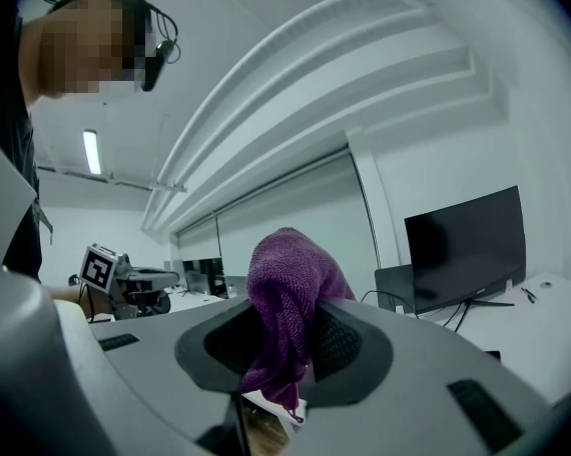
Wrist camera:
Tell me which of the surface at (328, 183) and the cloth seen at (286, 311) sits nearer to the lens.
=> the cloth seen at (286, 311)
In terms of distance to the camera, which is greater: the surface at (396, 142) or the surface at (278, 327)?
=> the surface at (396, 142)
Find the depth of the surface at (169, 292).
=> 70.4 inches
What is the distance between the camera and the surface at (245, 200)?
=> 61.6 inches
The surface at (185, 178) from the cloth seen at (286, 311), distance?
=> 66.6 inches
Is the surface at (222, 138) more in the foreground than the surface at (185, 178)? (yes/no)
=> yes
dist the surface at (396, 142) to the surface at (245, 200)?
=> 54.8 inches
